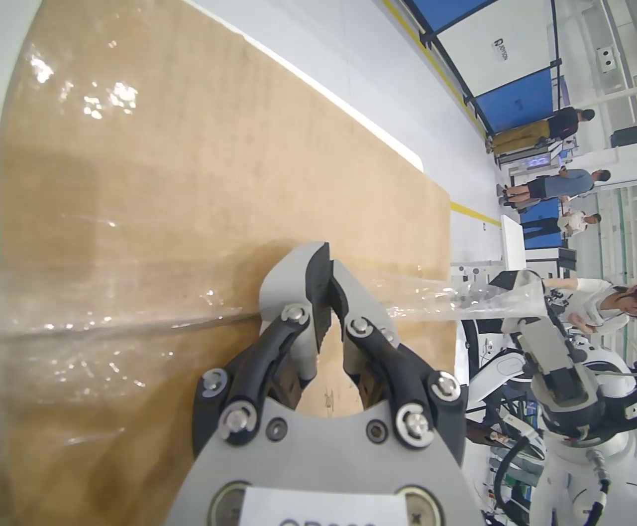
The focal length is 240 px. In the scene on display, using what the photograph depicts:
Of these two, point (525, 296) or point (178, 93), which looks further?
point (525, 296)

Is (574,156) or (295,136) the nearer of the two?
(295,136)

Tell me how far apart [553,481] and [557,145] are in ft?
20.578

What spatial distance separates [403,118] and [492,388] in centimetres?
205.9

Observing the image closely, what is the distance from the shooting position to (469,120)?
3.184 meters

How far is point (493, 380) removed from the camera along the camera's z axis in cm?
153.6

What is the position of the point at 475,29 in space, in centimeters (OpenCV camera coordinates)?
(143.6, -224.3, 205.7)

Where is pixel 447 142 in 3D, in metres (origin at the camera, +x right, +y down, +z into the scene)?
(1.311, -1.300, 2.510)

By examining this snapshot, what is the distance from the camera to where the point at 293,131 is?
4.75 inches

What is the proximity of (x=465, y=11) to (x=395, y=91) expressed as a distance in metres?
1.186

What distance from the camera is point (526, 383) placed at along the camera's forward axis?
152.3 cm

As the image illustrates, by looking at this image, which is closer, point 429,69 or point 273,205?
point 273,205

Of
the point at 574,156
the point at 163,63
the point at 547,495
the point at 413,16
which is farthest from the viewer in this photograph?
the point at 574,156

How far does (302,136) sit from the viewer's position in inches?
4.91

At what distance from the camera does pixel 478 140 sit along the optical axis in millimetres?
3521

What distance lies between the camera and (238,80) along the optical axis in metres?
0.100

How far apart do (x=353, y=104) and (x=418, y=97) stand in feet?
3.621

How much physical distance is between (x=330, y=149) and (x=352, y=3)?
2079mm

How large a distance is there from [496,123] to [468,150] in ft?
4.319

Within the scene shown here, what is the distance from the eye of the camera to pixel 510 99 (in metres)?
3.076

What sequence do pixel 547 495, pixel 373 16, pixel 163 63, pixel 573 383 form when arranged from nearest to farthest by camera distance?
pixel 163 63
pixel 573 383
pixel 547 495
pixel 373 16

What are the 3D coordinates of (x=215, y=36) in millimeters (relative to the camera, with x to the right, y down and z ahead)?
(-46, -95, 93)

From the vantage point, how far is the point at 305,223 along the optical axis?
125 mm
